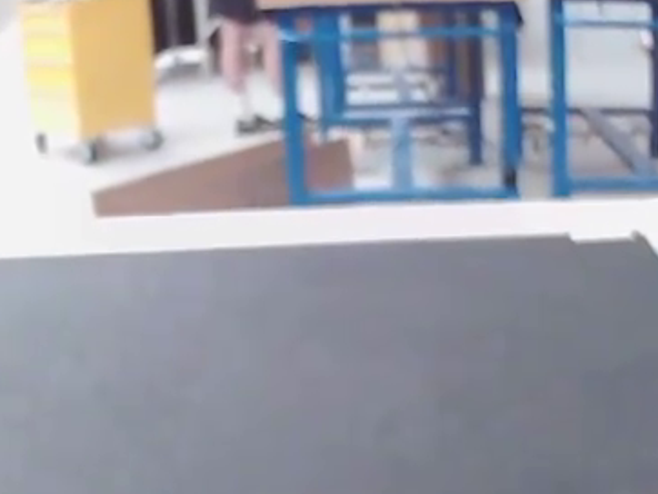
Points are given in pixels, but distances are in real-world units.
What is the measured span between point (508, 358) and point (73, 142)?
470.0 centimetres

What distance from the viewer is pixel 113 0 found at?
4.747 meters

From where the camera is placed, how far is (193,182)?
326.0cm

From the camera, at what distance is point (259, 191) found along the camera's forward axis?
3.464 meters

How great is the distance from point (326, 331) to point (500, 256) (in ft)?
0.749

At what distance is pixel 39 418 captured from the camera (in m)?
0.655

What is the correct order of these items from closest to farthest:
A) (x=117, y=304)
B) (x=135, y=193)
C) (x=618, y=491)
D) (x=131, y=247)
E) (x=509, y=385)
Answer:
(x=618, y=491) → (x=509, y=385) → (x=117, y=304) → (x=131, y=247) → (x=135, y=193)

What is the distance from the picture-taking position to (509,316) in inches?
31.01

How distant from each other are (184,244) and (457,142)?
157.83 inches

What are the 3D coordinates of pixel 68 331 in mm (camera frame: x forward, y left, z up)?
(807, 216, -69)

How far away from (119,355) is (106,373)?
1.29 inches

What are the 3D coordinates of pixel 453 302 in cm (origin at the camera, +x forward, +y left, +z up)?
(82.7, -10.3, -4.5)

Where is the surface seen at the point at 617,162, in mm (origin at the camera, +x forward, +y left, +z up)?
(4273, -1277, 384)

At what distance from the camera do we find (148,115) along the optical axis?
5026 millimetres

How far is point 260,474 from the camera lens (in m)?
0.575

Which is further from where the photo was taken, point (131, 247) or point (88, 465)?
point (131, 247)

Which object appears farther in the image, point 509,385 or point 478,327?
point 478,327

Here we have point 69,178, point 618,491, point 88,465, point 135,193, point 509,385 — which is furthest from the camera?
point 69,178

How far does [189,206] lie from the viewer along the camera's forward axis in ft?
10.665

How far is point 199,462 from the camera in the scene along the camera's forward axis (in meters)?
0.592

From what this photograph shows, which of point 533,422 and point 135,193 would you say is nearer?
point 533,422

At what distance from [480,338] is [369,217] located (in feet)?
1.164

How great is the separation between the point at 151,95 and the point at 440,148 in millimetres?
1482
